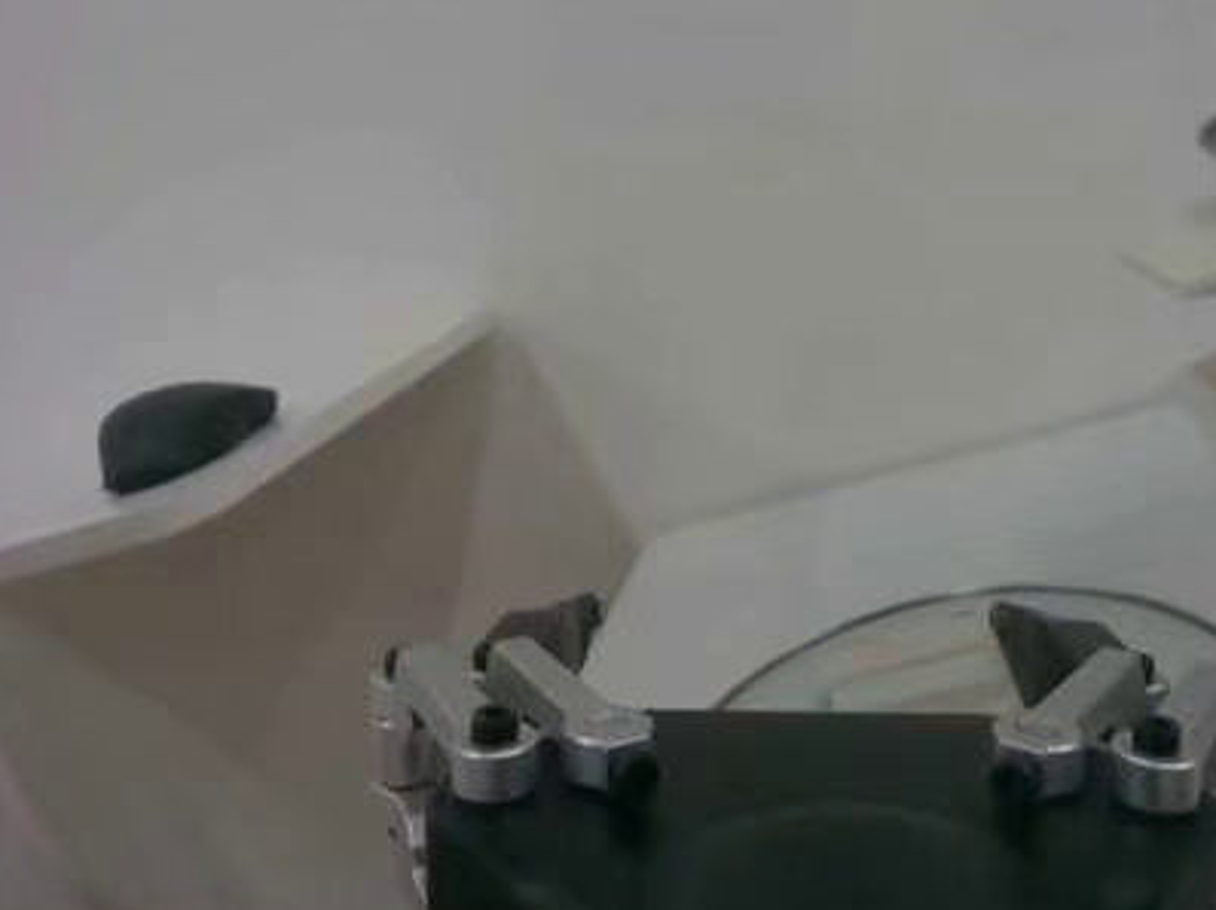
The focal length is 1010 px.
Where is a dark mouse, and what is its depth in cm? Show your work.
Position in the image: (175, 425)
Opposite edges: (103, 457), (270, 390)
Apparent span = sqrt((270 - 103)^2 + (457 - 390)^2) = 180 px
True span: about 9.1 cm
Distance = focal length * true span / apparent span = 1010 * 9.1 / 180 = 51.1 cm
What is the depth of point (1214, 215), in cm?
36.7
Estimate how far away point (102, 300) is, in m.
0.81
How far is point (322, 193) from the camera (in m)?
0.76
